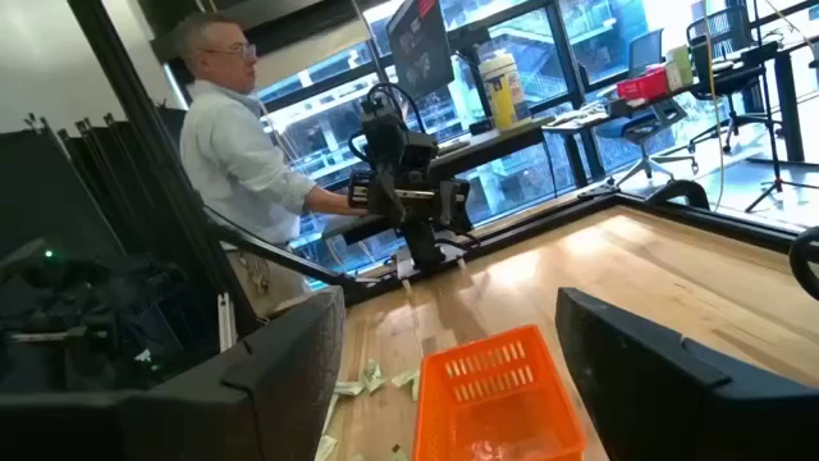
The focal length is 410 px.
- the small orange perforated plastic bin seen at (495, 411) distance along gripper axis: 191mm
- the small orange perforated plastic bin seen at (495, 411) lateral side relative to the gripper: Right
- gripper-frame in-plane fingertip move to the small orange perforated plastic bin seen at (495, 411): 62mm right, then 222mm down
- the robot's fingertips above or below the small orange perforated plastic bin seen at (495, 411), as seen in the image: Above
